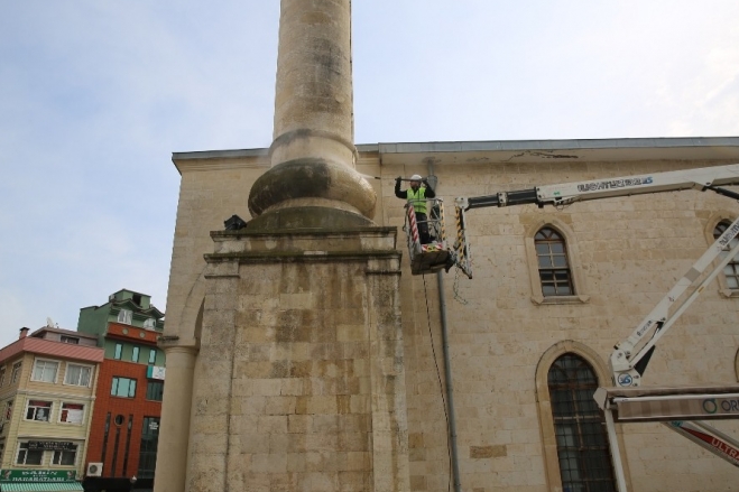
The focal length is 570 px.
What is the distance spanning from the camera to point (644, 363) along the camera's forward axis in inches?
376

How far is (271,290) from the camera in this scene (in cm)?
792

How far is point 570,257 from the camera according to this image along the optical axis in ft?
42.0

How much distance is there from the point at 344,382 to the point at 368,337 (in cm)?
66

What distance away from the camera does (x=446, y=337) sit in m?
11.7

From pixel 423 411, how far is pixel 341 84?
250 inches

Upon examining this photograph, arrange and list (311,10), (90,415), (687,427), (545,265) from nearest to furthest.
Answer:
(687,427)
(311,10)
(545,265)
(90,415)

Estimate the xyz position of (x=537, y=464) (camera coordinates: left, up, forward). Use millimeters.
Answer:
(-3184, -4142, 10903)

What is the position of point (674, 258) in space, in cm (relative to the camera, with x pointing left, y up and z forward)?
(-681, -28, 1289)

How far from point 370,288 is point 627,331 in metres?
6.86

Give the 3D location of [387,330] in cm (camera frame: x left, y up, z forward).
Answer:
(-24, -111, 760)

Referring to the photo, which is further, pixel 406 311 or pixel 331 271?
pixel 406 311

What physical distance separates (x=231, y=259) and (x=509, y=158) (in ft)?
26.2

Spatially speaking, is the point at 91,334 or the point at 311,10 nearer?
the point at 311,10

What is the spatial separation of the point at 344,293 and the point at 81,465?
32243 millimetres

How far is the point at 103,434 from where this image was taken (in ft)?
114

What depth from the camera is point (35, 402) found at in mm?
32263

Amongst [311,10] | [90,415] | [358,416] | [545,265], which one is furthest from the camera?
[90,415]

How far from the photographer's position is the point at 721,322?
1229 centimetres

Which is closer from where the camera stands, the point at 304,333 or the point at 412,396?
the point at 304,333

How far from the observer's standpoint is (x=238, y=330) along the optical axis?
25.2ft

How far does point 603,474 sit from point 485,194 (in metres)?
6.31

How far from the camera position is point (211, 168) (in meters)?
13.5
